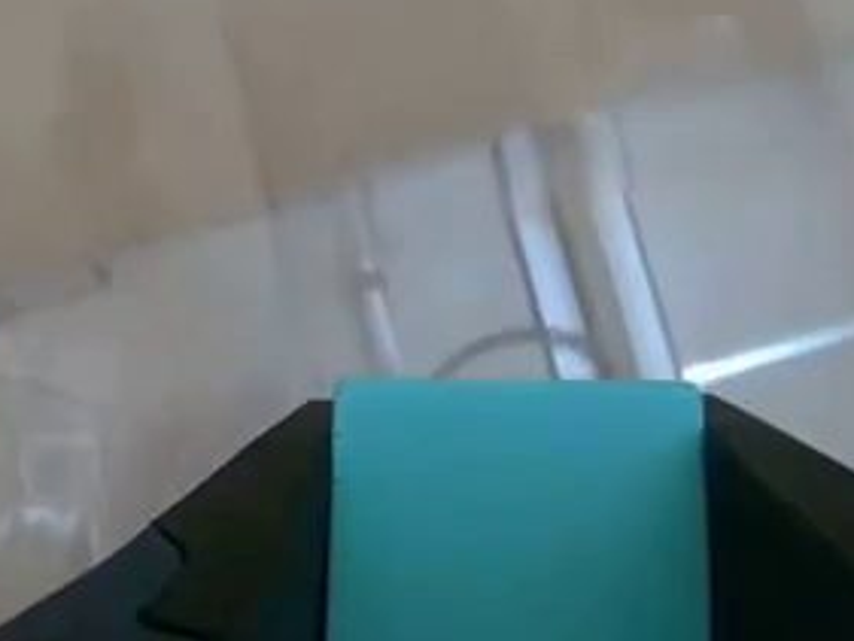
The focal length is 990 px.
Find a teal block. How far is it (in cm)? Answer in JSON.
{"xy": [518, 542], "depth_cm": 8.9}
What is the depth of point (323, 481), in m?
0.09
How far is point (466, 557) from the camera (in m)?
0.09
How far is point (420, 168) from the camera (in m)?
0.17
